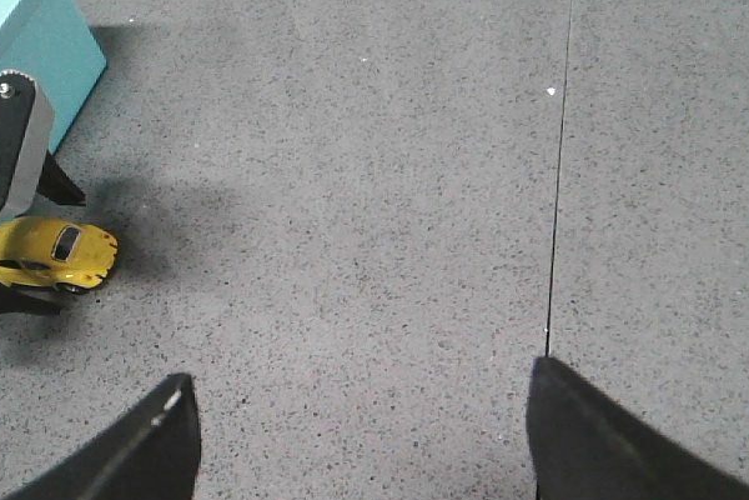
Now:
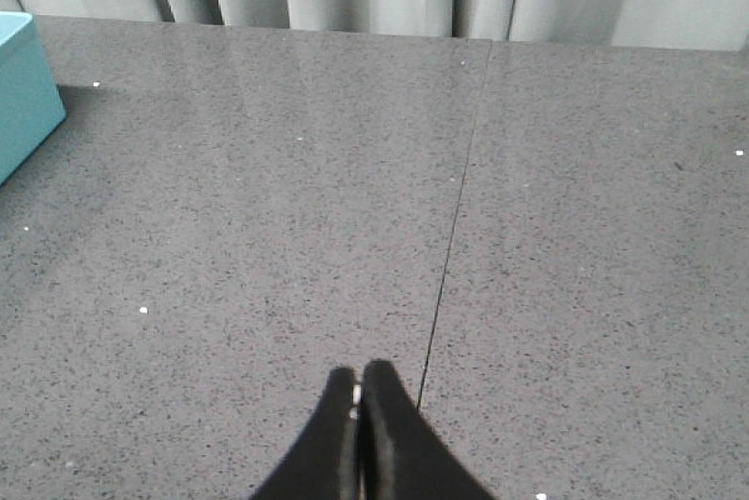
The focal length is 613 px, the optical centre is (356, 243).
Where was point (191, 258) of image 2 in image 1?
[266, 218]
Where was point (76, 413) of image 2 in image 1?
hidden
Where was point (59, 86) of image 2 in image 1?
[93, 29]
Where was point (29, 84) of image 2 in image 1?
[62, 35]
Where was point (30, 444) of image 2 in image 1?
hidden
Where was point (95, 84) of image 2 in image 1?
[131, 20]
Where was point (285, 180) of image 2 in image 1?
[355, 114]
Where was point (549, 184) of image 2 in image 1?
[673, 84]
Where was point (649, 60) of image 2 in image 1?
out of view
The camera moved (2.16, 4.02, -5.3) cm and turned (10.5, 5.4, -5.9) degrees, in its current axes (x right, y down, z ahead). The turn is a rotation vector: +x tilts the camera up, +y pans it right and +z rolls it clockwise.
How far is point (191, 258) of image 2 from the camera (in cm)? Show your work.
Match in image 1: (266, 218)
Lens distortion: small
Without the rotation = (266, 218) rotated by (-10.5, -5.4, 5.9) degrees = (202, 319)
Parallax in y = 319 - 258 = 61 px
Pixels from centre = 319 - 243 = 76 px
Depth = (focal length * move down - pixels from centre * move ahead) / parallax = (613 * 4.02 - 76 * (-5.3)) / 61 = (2464.26 - (-402.8)) / 61 = 2867.06 / 61 = 47.0 cm
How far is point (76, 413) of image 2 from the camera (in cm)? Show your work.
Match in image 1: hidden, so can't triangulate
Estimated depth: about 38.2 cm
